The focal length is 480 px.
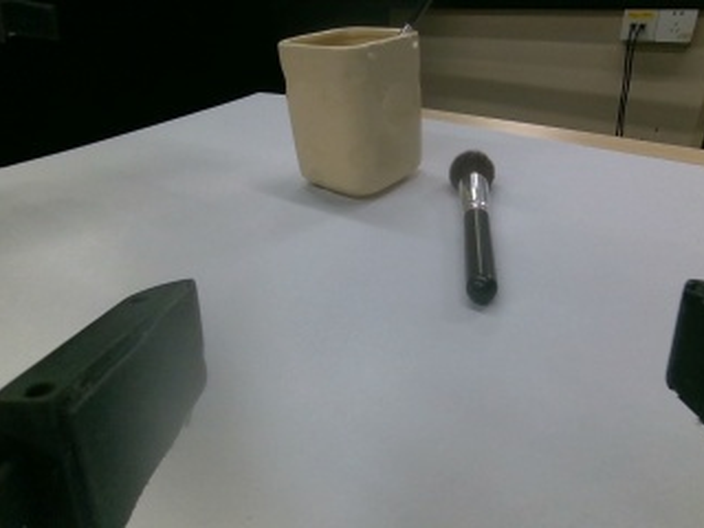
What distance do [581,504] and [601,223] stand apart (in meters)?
0.199

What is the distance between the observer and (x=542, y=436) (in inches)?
6.84

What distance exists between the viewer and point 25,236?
37.4 cm

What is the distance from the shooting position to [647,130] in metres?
1.298

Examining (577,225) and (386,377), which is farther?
(577,225)

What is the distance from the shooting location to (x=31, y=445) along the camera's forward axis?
0.054 m

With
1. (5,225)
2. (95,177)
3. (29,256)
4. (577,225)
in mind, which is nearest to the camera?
(577,225)

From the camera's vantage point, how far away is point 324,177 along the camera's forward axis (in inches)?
14.63

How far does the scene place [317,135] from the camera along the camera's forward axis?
1.156ft

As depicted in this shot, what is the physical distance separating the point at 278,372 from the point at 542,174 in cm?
26.4

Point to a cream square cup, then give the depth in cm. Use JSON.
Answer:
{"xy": [353, 106], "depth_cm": 32.1}

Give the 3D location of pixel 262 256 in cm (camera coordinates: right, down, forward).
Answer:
(-5.6, -0.5, 31.1)

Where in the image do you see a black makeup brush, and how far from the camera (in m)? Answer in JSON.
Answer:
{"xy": [476, 221], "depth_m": 0.284}

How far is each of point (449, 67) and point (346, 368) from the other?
1.604 m

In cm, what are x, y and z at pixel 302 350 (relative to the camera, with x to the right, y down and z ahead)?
(-2.3, 4.1, 23.1)

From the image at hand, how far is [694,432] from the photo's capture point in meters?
0.166

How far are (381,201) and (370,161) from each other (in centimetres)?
3.1

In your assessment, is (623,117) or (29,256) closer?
(29,256)

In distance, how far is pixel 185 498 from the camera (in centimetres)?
17.4
